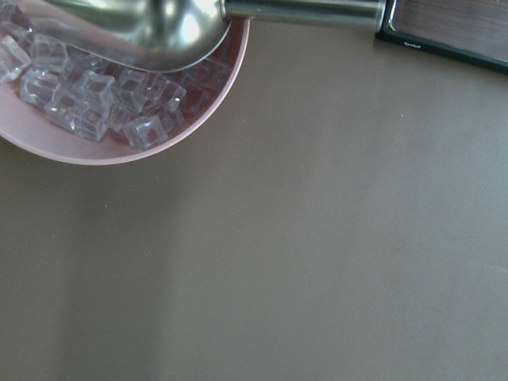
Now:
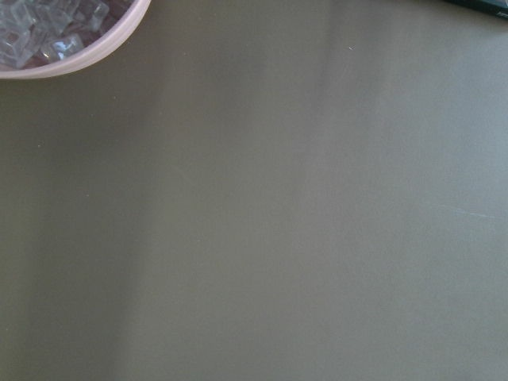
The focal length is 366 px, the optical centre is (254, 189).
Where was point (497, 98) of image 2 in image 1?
out of view
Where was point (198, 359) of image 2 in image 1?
out of view
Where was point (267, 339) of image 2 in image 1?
out of view
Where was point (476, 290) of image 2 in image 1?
out of view
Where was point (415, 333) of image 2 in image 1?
out of view
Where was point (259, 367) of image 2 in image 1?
out of view
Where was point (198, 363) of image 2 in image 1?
out of view
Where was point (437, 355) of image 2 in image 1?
out of view
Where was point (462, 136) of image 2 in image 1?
out of view
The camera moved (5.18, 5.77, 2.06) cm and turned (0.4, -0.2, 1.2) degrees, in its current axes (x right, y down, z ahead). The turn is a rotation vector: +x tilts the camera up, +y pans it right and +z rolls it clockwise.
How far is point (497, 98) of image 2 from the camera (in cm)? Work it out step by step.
Same point in image 1: out of view, so can't triangulate
Depth ≈ 35.0 cm
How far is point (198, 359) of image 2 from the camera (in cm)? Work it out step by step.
Same point in image 1: out of view, so can't triangulate
Depth ≈ 34.1 cm
